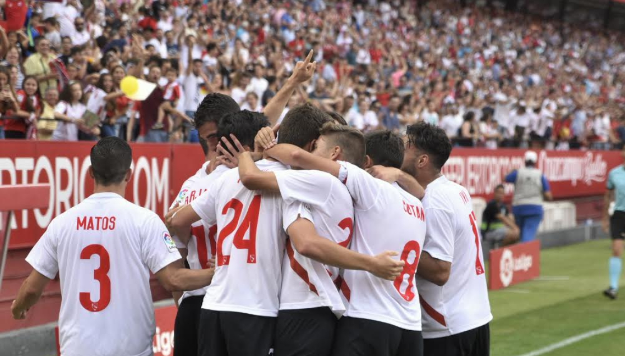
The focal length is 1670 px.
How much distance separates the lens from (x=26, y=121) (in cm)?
2055

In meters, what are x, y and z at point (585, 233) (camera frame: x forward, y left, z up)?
(44.75, -7.29, -1.48)

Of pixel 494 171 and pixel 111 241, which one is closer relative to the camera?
pixel 111 241

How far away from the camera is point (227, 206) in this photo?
848 cm

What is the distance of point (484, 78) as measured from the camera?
59.7m

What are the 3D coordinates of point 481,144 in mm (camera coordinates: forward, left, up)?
(40125, -4056, 812)

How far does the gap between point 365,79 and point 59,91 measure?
22.1m

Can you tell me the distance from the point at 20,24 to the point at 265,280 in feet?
63.2

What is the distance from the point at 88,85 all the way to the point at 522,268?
867 cm

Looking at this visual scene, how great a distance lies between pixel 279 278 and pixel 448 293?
1.81m

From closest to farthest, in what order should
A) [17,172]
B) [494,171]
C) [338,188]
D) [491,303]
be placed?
[338,188] < [17,172] < [491,303] < [494,171]

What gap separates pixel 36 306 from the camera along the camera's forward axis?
1834 centimetres

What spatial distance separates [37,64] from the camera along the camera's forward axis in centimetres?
2444

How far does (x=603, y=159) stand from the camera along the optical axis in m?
51.0

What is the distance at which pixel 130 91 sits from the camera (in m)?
24.2

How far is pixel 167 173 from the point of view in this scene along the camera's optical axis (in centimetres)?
2198

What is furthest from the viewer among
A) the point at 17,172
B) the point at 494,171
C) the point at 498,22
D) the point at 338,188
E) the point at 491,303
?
the point at 498,22

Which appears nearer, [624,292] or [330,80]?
[624,292]

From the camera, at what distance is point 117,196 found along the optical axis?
28.6ft

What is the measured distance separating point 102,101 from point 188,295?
1444 centimetres

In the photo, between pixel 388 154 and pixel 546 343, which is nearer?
pixel 388 154

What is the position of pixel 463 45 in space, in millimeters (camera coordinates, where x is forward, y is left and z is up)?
(65437, -5891, 5158)

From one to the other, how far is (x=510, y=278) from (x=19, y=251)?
1179cm
